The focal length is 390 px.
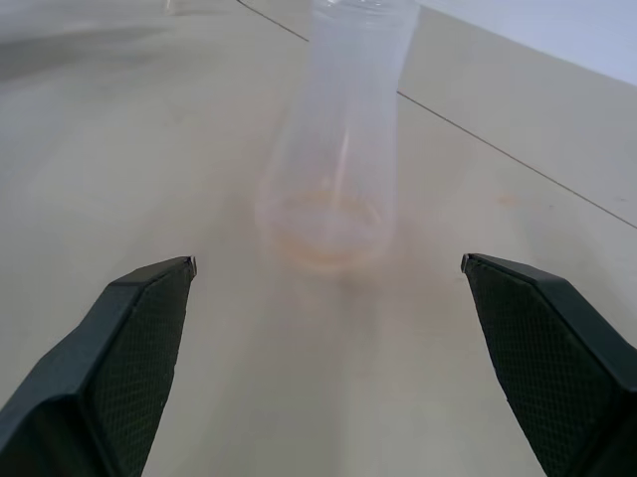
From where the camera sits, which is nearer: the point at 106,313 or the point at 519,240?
the point at 106,313

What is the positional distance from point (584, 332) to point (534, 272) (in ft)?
0.06

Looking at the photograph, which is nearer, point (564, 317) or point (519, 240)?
point (564, 317)

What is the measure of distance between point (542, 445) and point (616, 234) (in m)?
0.27

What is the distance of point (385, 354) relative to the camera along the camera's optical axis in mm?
177

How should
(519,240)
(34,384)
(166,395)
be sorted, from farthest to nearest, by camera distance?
(519,240), (166,395), (34,384)

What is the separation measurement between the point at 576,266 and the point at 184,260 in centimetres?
24.6

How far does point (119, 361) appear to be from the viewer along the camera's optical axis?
0.06 m

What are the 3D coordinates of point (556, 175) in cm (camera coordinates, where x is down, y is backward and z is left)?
(-5.2, -32.3, -20.2)

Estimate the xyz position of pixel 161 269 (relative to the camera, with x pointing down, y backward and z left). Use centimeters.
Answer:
(0.7, -8.5, 3.3)

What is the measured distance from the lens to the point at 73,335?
6.2 cm

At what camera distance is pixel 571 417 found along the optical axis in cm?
6.3

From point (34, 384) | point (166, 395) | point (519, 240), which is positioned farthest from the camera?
point (519, 240)

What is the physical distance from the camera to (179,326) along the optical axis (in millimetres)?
91

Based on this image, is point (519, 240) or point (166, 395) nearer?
point (166, 395)

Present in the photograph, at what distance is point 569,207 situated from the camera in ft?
0.96

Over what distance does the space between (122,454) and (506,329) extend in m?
0.08

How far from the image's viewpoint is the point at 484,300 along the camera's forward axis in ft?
0.31

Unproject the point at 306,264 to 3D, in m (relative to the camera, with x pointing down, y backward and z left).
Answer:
(0.015, -0.220, 0.004)

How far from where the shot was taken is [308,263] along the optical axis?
220 millimetres

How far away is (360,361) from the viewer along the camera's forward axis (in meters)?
0.17

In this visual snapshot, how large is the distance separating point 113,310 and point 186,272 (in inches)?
1.22
